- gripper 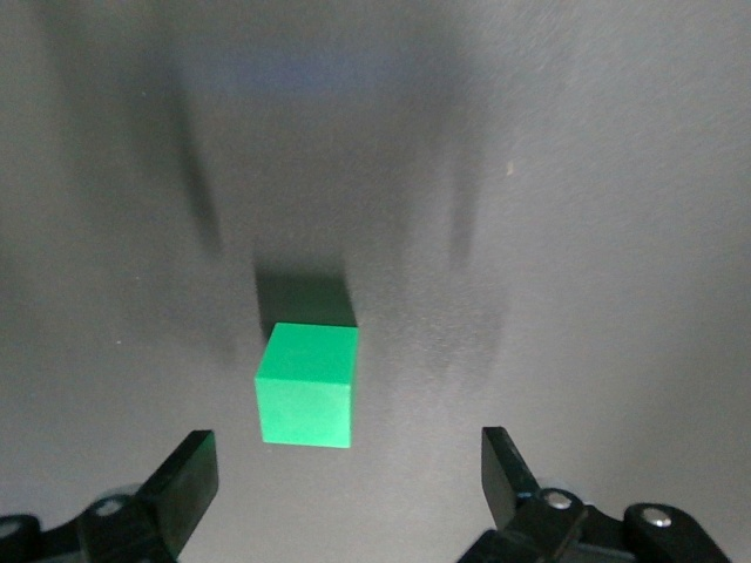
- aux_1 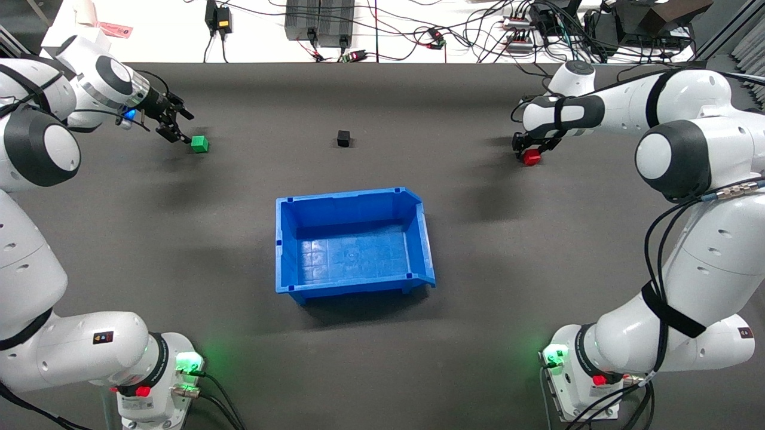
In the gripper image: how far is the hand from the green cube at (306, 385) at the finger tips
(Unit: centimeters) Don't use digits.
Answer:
Three centimetres.
